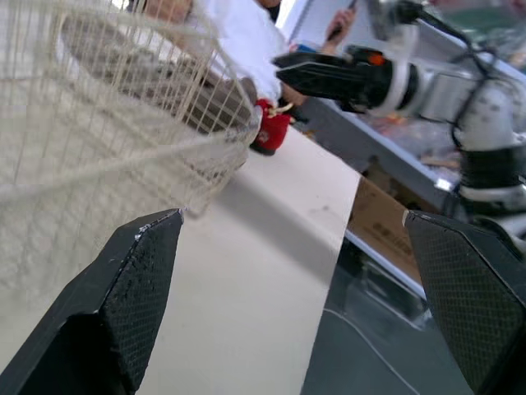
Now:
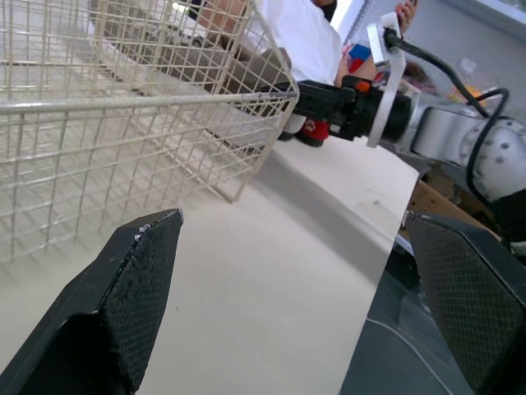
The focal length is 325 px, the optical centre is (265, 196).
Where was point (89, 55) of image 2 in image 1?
[41, 72]
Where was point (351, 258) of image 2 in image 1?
[306, 263]
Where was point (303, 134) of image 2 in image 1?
[257, 144]
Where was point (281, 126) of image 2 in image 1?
[244, 152]
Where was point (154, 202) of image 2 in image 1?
hidden
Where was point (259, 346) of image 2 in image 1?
[235, 352]
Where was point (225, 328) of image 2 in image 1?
[205, 341]
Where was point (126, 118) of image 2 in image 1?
[89, 140]
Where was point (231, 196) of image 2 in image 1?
[196, 213]
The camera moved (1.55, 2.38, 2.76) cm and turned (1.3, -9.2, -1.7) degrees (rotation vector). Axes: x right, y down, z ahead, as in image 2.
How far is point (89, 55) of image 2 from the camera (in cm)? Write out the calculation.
Match in image 1: (41, 72)
Lens distortion: small
With the camera's turn undone = (41, 72) rotated by (-1.3, 9.2, 1.7) degrees = (115, 86)
Disparity in y = 86 − 55 = 31 px
Pixels from centre = 86 − 196 = -110 px
Depth = (focal length × move down − pixels from centre × move ahead) ÷ disparity = (325 × 2.38 − (-110) × 2.76) ÷ 31 = (773.5 − (-303.6)) ÷ 31 = 1077.1 ÷ 31 = 34.7 cm
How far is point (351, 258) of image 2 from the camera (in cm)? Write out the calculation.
Match in image 1: (306, 263)
Lens distortion: small
With the camera's turn undone = (306, 263) rotated by (-1.3, 9.2, 1.7) degrees = (359, 275)
Disparity in y = 275 − 258 = 17 px
Pixels from centre = 275 − 196 = 79 px
Depth = (focal length × move down − pixels from centre × move ahead) ÷ disparity = (325 × 2.38 − 79 × 2.76) ÷ 17 = (773.5 − 218.04) ÷ 17 = 555.46 ÷ 17 = 32.7 cm
